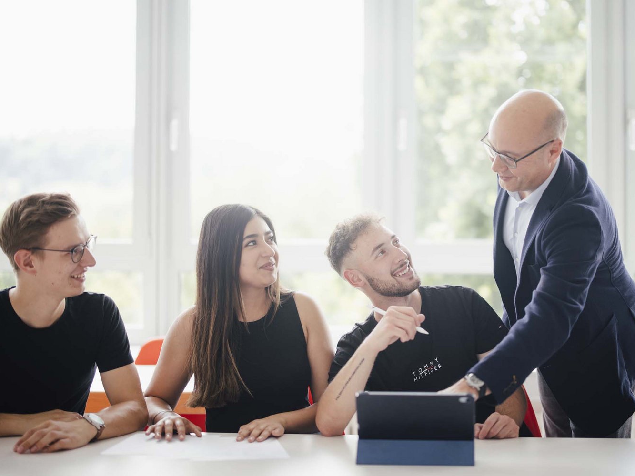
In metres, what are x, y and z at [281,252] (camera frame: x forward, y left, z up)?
(3.28, 0.20, -0.08)

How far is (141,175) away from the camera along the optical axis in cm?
327

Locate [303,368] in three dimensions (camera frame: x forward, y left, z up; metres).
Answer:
(1.98, 0.05, -0.43)

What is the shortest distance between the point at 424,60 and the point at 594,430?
2083 millimetres

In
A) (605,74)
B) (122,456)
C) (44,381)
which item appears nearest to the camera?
(122,456)

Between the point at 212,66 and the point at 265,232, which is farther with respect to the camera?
the point at 212,66

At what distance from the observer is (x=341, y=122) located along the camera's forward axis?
3.34 meters

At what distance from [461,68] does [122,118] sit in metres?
1.86

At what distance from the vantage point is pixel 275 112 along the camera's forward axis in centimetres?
335

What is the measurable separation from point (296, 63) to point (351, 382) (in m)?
2.13

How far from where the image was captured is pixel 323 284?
3.38 m

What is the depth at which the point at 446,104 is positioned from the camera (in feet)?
10.8

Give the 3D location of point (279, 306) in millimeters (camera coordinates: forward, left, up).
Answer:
(2066, 130, -233)

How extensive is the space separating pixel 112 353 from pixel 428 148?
2093 mm

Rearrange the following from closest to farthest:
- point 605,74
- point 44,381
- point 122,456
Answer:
point 122,456 → point 44,381 → point 605,74

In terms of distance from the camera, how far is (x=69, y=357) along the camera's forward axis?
1.81 metres

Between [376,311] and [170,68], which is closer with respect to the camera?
[376,311]

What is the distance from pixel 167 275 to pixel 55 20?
5.07 ft

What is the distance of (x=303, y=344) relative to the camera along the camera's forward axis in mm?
2011

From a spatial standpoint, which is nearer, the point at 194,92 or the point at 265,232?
the point at 265,232

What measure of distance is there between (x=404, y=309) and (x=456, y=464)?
49 cm

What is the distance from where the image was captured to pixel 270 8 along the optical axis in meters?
3.36

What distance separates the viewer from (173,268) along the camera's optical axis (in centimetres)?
332
